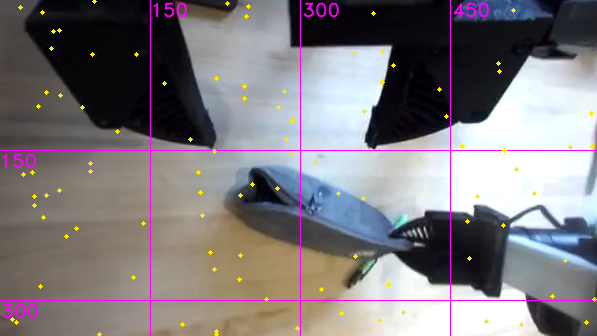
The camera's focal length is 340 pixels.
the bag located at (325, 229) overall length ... 21.6cm
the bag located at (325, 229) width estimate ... 8.3cm
